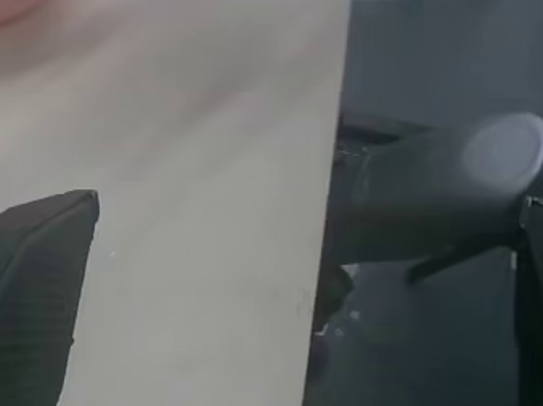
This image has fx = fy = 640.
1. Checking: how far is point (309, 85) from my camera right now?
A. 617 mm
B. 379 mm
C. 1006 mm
B
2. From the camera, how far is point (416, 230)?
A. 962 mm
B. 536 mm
B
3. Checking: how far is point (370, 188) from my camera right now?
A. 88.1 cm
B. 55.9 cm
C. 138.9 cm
B
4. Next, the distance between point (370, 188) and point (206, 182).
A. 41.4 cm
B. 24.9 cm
B
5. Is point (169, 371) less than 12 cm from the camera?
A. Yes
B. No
B
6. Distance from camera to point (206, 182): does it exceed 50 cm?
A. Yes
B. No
B
